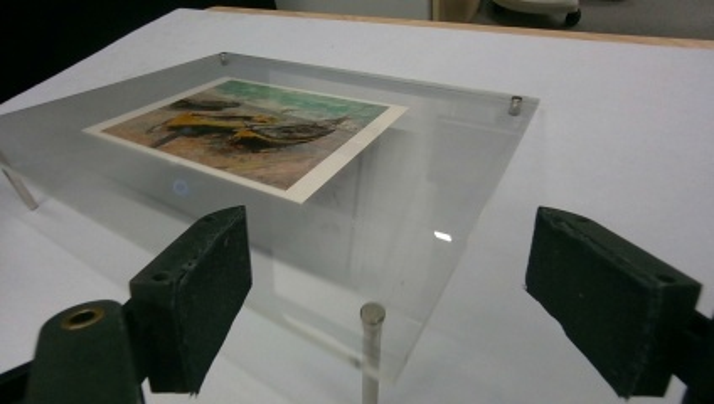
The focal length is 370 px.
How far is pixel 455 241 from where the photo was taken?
0.662 feet

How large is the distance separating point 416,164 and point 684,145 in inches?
6.42

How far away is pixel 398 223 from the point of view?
0.216 m

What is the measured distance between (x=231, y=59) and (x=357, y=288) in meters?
0.306

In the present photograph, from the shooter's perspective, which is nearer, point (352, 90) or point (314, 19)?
point (352, 90)

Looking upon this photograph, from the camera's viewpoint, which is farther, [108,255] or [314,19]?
[314,19]

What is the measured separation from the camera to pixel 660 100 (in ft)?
0.833

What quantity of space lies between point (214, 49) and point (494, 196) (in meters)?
0.376

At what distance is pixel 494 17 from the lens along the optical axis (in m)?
1.616

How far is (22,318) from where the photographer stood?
21.0 centimetres

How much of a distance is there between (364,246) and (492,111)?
5.86 inches

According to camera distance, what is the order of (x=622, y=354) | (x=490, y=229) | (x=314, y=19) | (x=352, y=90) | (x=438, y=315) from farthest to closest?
(x=314, y=19), (x=352, y=90), (x=490, y=229), (x=438, y=315), (x=622, y=354)

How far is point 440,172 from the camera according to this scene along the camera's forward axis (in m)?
0.237

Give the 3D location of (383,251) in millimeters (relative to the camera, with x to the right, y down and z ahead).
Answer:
(15, 28, 205)

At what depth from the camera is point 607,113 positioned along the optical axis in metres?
0.254

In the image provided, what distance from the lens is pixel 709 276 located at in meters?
0.168

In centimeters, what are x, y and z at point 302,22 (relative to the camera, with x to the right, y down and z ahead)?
(-6.7, -22.1, 45.0)

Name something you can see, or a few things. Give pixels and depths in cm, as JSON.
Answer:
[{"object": "panel", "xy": [404, 202], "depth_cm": 22.5}]
